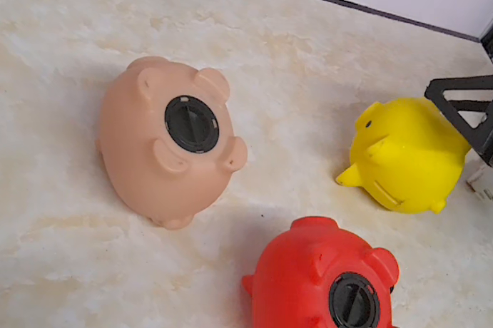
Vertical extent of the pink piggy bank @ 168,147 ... 4 inches
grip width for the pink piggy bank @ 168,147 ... 4 inches
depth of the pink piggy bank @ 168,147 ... 13 inches
